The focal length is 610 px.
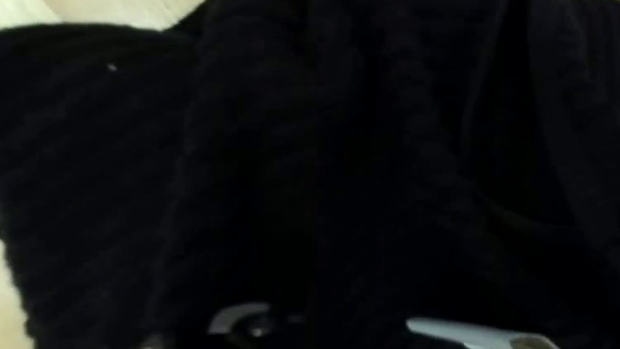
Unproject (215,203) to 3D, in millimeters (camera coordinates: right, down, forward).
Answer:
(-21, 7, 141)

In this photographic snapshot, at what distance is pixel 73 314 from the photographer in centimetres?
15.6

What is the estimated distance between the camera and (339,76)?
152 millimetres

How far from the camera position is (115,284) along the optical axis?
0.153 metres

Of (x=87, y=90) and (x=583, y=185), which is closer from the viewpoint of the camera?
(x=583, y=185)

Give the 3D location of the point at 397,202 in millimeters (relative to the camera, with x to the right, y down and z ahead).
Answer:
(23, 7, 154)

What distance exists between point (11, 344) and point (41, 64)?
95 millimetres

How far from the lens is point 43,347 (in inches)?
6.32

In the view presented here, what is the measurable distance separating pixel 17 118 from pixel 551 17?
0.454 feet

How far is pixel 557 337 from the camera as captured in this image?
5.63 inches

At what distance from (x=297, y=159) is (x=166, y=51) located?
0.047 m

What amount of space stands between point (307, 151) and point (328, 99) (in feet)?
0.046

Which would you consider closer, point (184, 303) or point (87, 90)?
point (184, 303)

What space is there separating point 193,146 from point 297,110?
0.026 metres

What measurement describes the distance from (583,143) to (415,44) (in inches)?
1.90

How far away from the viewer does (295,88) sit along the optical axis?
148mm

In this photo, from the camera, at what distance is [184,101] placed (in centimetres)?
15.9

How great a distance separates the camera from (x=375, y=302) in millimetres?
159

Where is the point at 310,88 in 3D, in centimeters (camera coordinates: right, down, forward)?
(0.0, -2.1, 14.9)

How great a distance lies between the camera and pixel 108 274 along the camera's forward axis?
0.154 meters

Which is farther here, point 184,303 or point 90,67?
point 90,67
